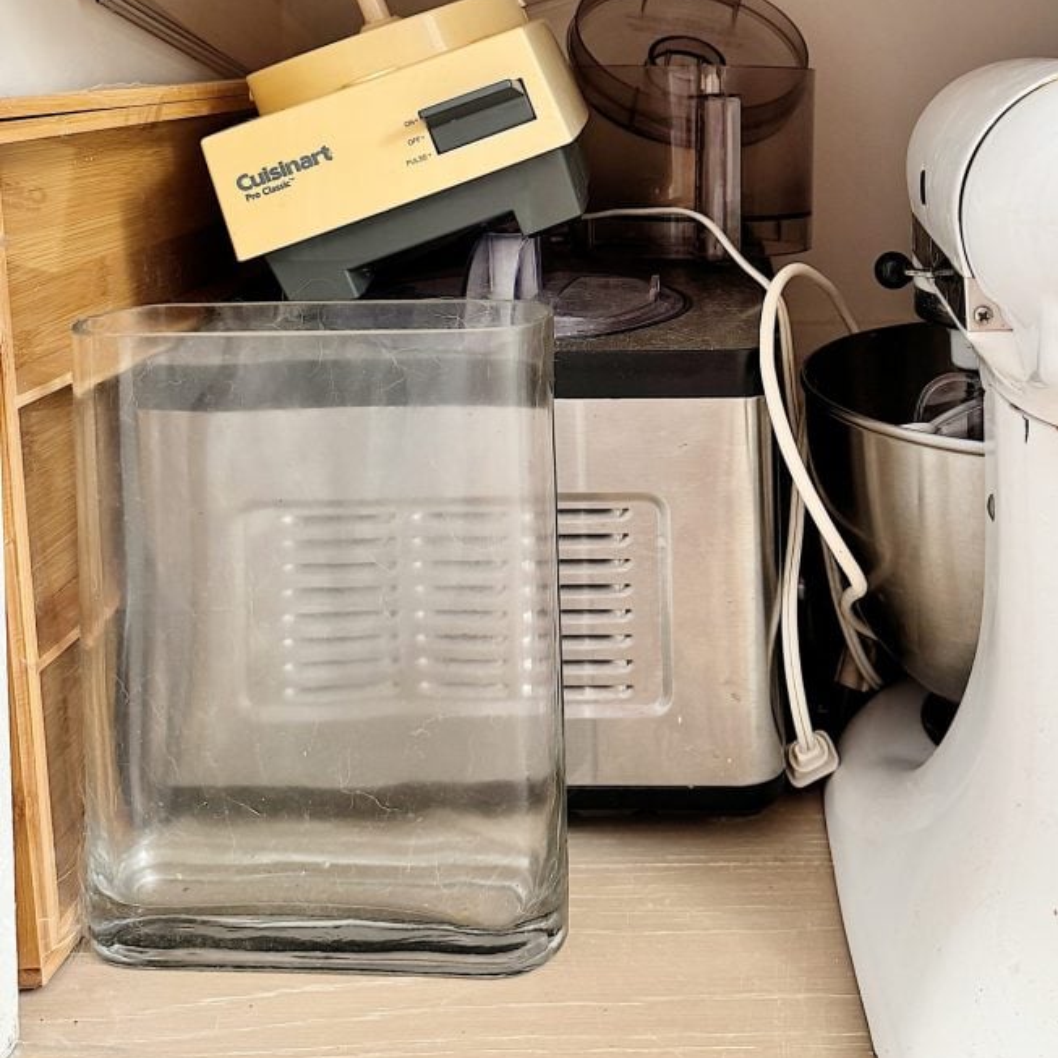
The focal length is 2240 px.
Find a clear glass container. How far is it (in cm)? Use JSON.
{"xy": [319, 635], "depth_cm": 94.1}
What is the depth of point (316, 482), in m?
0.941
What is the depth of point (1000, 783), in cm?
88.9
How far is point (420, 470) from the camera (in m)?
0.936
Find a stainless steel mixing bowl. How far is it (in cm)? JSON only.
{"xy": [903, 498], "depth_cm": 100.1}
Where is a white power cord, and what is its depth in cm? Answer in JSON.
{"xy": [804, 488], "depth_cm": 99.7}
